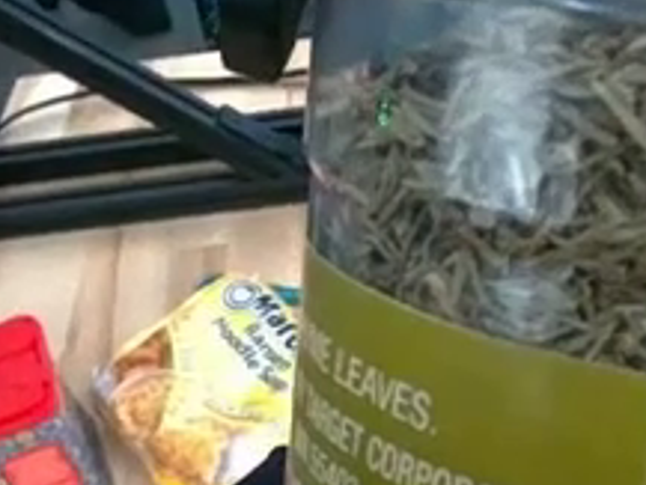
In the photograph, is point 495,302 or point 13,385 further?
point 13,385

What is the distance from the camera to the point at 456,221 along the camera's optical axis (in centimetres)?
5.8

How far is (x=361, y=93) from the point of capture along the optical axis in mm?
61

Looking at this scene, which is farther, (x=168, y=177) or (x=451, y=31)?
(x=168, y=177)

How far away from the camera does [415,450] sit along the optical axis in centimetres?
6.1

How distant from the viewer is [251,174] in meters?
0.60

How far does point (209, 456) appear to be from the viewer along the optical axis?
1.413ft

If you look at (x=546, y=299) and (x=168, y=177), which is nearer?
(x=546, y=299)

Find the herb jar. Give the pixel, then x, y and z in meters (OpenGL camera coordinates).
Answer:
[581,400], at (0.015, -0.009, -0.056)

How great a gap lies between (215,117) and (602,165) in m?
0.54

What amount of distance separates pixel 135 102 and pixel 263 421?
0.721 feet

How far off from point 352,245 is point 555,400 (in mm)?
16

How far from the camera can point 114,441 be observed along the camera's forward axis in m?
0.49

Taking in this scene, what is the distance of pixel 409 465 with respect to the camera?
61mm

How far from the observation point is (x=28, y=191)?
0.65m

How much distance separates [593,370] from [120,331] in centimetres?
51.6

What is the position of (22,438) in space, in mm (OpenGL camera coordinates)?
(-129, -85, -420)

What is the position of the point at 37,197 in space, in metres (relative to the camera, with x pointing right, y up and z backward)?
(-0.180, 0.027, -0.631)
